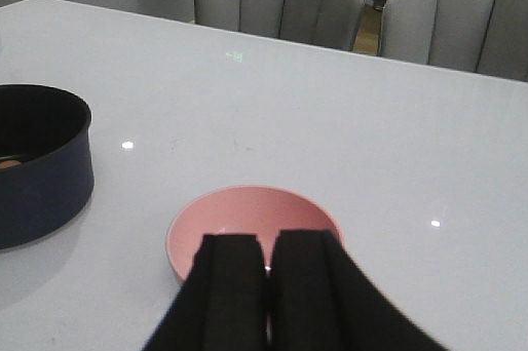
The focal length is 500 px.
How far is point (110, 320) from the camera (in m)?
0.38
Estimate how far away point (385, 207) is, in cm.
51.8
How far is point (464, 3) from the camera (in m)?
1.19
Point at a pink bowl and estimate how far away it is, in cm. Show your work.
Location: (260, 210)
Edge pixels: (167, 240), (327, 213)
Span in pixels = sqrt((327 - 167)^2 + (240 - 213)^2) = 162 px
Actual span ≈ 13.0 cm
Depth = focal length * actual span / span in pixels = 500 * 13.0 / 162 = 40.1 cm
